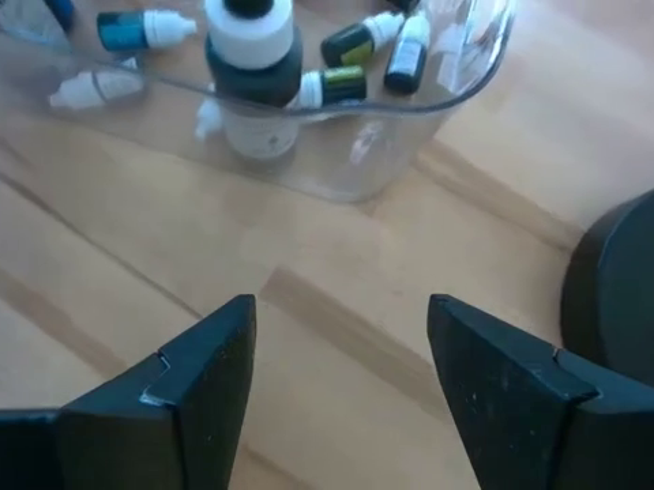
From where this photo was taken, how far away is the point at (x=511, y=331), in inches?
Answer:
3.4 in
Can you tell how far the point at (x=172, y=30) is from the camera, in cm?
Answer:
23.8 cm
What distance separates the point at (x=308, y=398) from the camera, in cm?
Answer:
20.2 cm
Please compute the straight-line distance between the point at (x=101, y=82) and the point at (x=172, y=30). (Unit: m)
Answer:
0.047 m
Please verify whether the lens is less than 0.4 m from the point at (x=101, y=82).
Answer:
yes
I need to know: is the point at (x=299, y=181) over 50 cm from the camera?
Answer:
no
